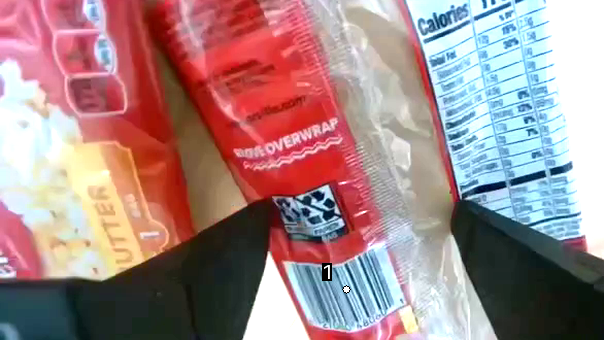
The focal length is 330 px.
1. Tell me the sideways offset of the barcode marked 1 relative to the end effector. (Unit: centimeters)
Roughly 0.6 cm to the left.
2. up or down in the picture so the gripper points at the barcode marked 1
Looks like down.
